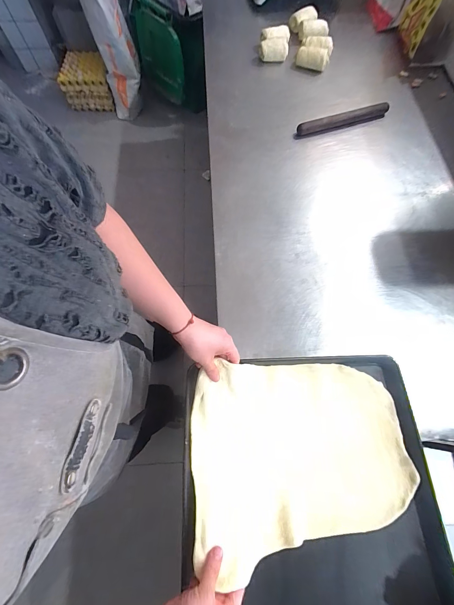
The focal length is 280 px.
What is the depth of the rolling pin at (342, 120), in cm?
81.2
